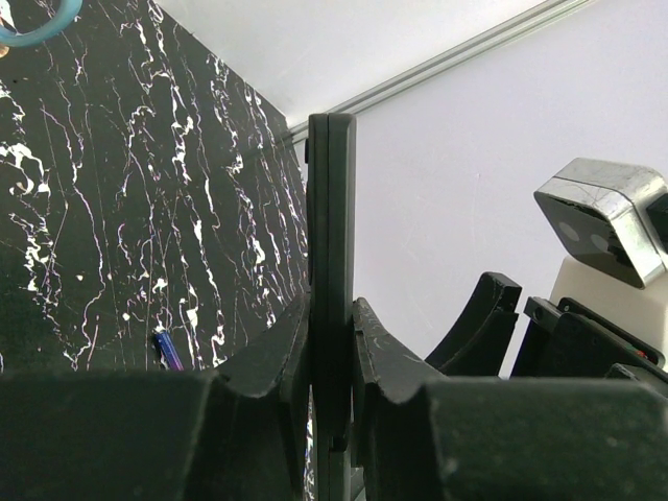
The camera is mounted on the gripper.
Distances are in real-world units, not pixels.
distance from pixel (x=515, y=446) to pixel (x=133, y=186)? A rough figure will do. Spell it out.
Forty-three centimetres.

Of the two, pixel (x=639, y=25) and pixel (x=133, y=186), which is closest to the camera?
Pixel (x=133, y=186).

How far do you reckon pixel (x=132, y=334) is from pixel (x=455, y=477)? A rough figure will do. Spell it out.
Thirty-six centimetres.

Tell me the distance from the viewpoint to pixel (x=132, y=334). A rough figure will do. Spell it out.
Thirty-four centimetres.

